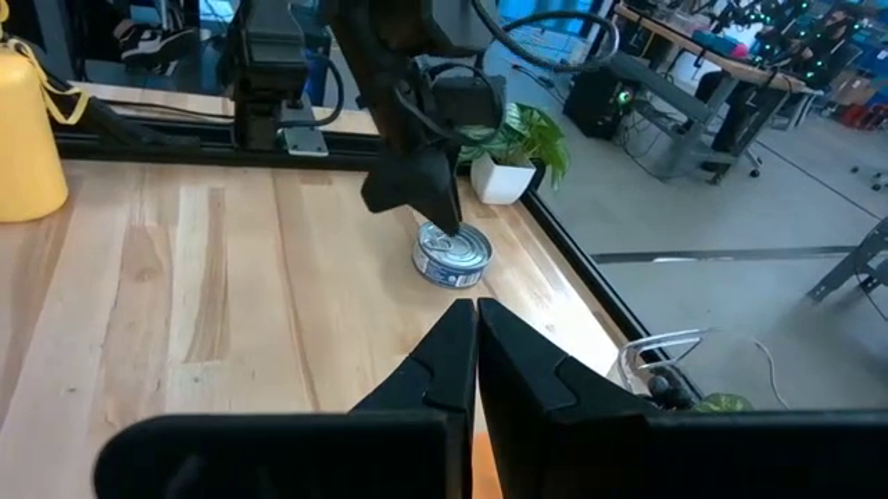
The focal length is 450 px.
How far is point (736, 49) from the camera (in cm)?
286.6
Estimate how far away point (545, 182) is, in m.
0.67
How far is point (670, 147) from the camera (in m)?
3.26
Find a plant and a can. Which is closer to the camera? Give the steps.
Plant: at (529, 137), depth ≈ 58.0 cm
Can: at (451, 258), depth ≈ 48.3 cm
Compare the depths: 48.3 < 58.0
Answer: can
